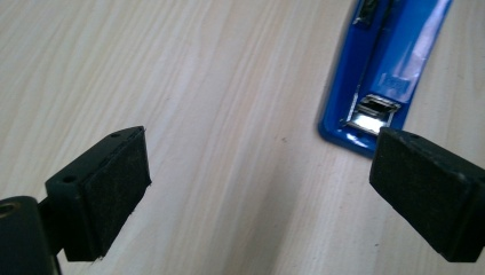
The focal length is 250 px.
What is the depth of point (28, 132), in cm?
17.0
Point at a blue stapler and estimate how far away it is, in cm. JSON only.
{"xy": [392, 30], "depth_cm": 13.7}
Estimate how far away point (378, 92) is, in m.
0.136
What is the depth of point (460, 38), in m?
0.184
